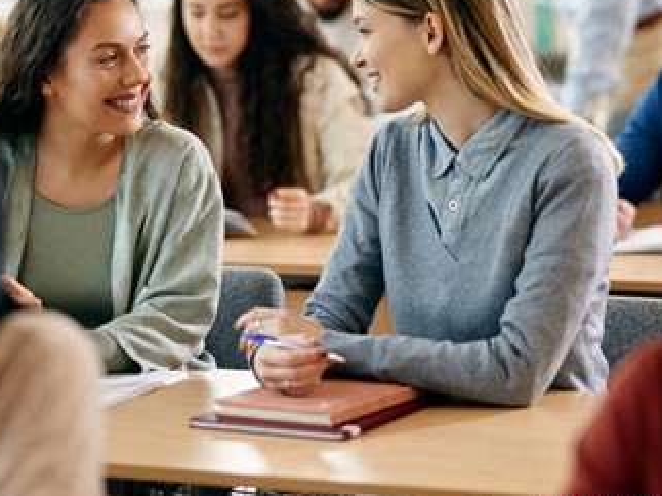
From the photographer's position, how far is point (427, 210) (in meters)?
3.01

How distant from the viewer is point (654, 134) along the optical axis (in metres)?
4.67

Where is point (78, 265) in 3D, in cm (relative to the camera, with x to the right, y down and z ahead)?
(-41, 3, 320)

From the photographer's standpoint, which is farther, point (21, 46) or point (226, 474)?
point (21, 46)

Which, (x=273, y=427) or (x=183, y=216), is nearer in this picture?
(x=273, y=427)

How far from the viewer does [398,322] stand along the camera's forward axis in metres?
3.06

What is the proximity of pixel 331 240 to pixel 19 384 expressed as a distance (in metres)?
2.65

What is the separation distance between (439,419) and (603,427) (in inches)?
40.7

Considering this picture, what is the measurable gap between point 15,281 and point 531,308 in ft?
2.75

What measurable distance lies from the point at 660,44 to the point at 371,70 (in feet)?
10.9

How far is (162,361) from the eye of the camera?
120 inches

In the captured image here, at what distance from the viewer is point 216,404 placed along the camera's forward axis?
106 inches

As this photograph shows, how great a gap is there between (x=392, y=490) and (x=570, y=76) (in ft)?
12.1

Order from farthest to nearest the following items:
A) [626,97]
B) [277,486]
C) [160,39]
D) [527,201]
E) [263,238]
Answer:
[160,39], [626,97], [263,238], [527,201], [277,486]

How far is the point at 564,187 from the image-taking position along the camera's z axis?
112 inches

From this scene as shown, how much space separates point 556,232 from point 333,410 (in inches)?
17.6

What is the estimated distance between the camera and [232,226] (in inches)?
173

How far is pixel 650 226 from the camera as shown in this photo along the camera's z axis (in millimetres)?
4483

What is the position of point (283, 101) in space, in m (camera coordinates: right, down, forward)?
(-0.11, -0.35, 4.74)

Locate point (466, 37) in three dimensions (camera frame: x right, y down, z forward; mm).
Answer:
(201, -312, 2950)

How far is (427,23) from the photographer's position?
2.98 metres

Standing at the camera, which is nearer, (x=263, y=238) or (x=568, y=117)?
(x=568, y=117)

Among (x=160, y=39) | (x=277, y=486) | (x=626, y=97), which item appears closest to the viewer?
(x=277, y=486)
